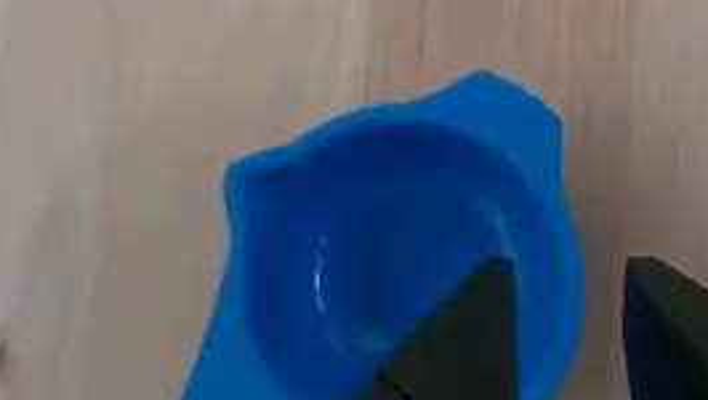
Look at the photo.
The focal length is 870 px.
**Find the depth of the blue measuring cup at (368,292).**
Looks like 15.0 cm.

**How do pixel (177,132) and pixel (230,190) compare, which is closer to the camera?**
Pixel (230,190) is in front.

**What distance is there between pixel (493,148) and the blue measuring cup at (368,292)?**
Somewhere around 3.6 cm.

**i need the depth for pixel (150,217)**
About 16.6 cm.

